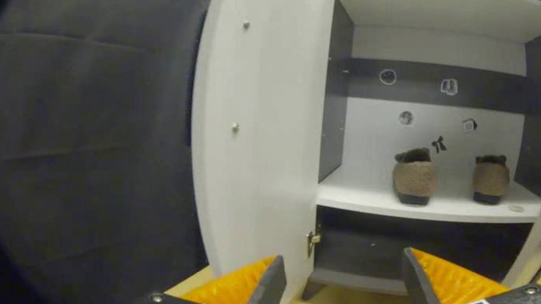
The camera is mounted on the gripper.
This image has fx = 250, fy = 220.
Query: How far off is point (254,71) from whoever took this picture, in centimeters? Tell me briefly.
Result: The scene depth at point (254,71) is 22.0 cm.
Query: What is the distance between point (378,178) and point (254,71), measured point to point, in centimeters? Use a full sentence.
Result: The actual distance between point (378,178) and point (254,71) is close to 45.8 cm.
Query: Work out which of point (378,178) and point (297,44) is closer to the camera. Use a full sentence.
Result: Looking at point (378,178) and point (297,44), what sits nearer the lens is point (297,44).
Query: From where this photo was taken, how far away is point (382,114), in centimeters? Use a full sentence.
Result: Seen from the camera, point (382,114) lies at a depth of 61.8 cm.
